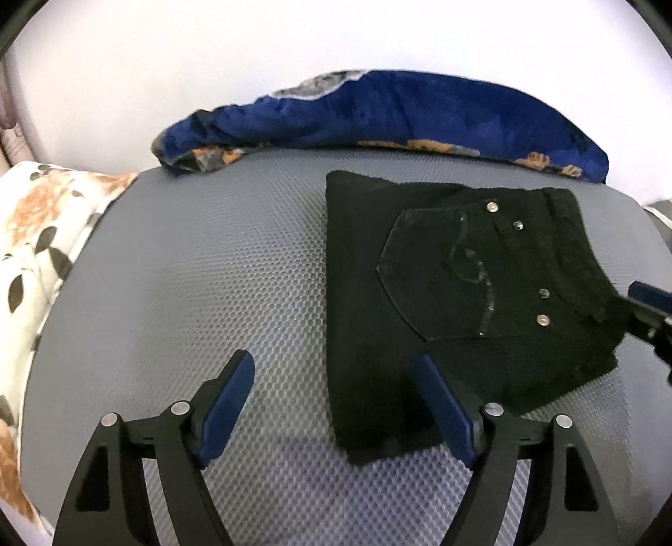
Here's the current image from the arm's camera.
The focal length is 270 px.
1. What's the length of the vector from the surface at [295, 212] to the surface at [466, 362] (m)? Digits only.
0.212
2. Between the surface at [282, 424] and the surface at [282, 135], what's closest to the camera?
surface at [282, 424]
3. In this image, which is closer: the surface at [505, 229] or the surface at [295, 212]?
surface at [505, 229]
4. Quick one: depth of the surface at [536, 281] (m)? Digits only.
0.169
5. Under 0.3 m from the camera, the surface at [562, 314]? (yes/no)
Yes.
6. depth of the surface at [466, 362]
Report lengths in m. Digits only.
0.143
